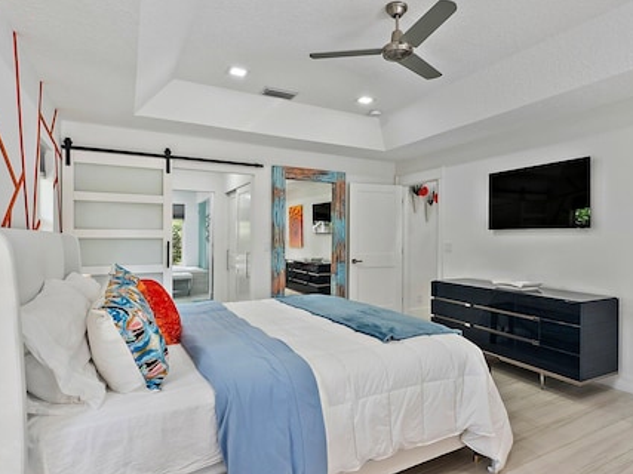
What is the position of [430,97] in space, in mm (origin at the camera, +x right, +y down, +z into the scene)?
(1204, -1457, 4259)

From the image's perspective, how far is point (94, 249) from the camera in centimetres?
455

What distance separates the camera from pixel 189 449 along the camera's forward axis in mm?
1635

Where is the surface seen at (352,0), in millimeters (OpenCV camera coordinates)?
(235, -1469, 2603)

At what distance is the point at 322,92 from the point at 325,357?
310 centimetres

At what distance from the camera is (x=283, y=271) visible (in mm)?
5417

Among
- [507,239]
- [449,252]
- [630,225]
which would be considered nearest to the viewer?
[630,225]

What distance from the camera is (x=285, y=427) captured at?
1707mm

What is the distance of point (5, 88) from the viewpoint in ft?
7.97

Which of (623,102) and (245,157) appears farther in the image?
(245,157)

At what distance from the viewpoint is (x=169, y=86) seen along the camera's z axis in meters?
4.23

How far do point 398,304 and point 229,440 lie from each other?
4.73m

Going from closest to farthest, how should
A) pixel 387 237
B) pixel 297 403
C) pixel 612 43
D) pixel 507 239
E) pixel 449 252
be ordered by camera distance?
1. pixel 297 403
2. pixel 612 43
3. pixel 507 239
4. pixel 449 252
5. pixel 387 237

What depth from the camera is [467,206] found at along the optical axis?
482cm

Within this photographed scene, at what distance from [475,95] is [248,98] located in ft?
7.60

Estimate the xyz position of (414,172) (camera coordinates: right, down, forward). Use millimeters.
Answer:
(1411, -913, 5834)

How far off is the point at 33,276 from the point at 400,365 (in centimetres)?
167

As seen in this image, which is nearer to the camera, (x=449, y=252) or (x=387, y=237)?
(x=449, y=252)

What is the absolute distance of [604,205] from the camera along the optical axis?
10.8 ft

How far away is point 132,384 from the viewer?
173cm

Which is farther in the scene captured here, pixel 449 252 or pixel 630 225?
pixel 449 252

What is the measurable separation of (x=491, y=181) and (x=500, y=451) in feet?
9.90

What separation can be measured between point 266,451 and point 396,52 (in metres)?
2.19
